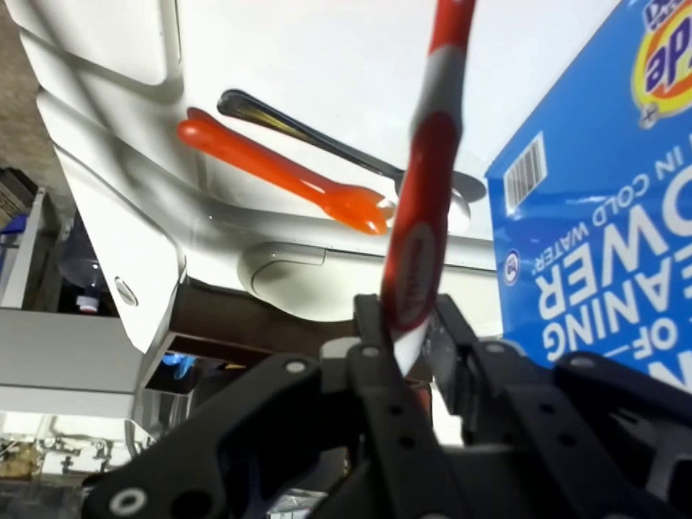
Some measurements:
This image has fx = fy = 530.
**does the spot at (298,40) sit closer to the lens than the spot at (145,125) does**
Yes.

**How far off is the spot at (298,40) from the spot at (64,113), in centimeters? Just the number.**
23.8

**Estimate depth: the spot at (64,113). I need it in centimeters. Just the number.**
39.5

